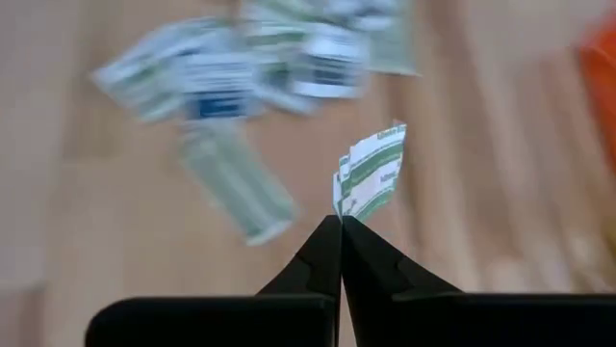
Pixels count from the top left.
### What's the depth to point <293, 186> (inches)? Format: JSON
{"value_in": 8.3}

### Let me check the distance from point <108, 120> to point <51, 249>. In inches, please. Format: JSON
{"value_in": 3.2}

### Please verify whether the lens is less than 10 in from point <41, 201>. Format: JSON
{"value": true}

### In this picture, how far from the camera is point <51, 249> (inches)? Format: JSON
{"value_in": 7.0}

### Is it more than 10 in from the camera to point <108, 120>? Format: JSON
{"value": false}

### i need the depth for point <284, 130>
In inches, please. Format: JSON
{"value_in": 8.5}

### Depth reading at point <280, 246> (inches)? Format: JSON
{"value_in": 8.0}

### Give the depth of point <350, 14> relative to the camera. In inches, please. Format: JSON
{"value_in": 9.4}

